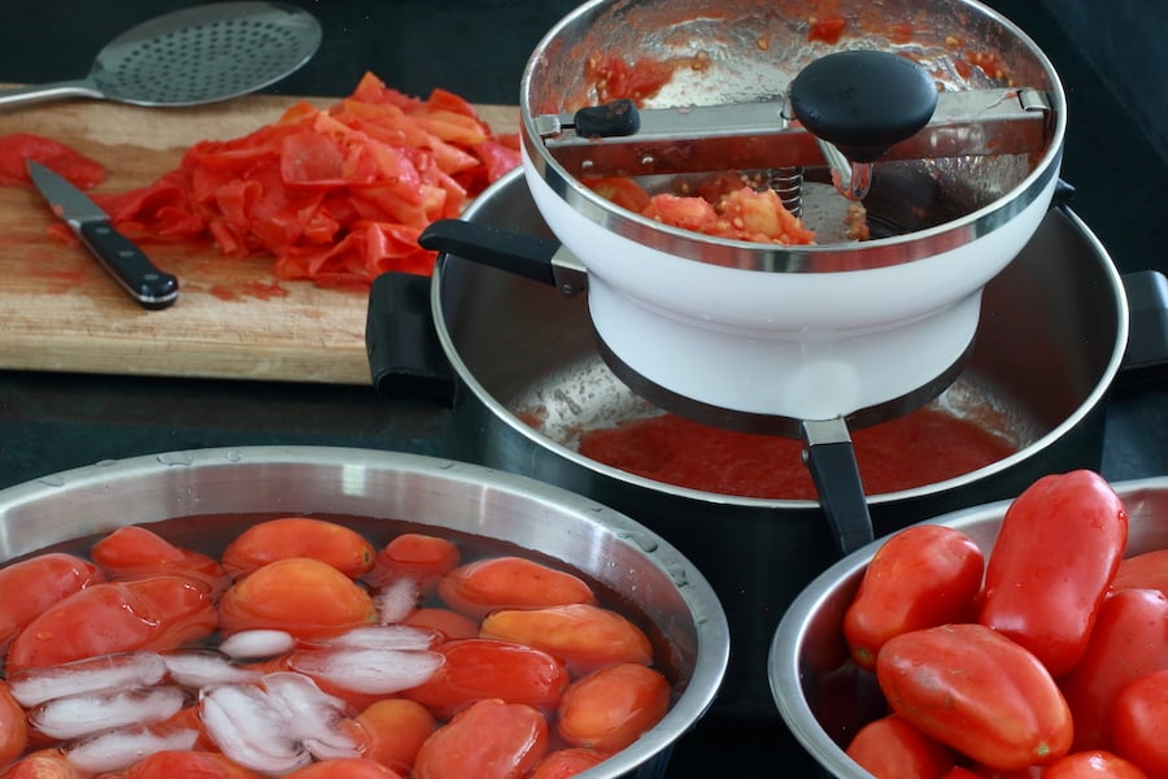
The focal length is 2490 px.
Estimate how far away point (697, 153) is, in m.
1.06
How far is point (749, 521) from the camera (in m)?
0.98
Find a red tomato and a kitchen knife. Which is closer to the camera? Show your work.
Red tomato: pixel (117, 621), depth ≈ 94.1 cm
Kitchen knife: pixel (105, 240), depth ≈ 145.9 cm
Compare the depths: 94.1 < 145.9
Closer to the camera: red tomato
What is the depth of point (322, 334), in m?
1.40
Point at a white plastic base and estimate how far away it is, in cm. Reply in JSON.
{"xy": [785, 316], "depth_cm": 99.5}
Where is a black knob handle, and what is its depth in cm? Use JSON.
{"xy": [863, 101], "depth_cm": 97.0}
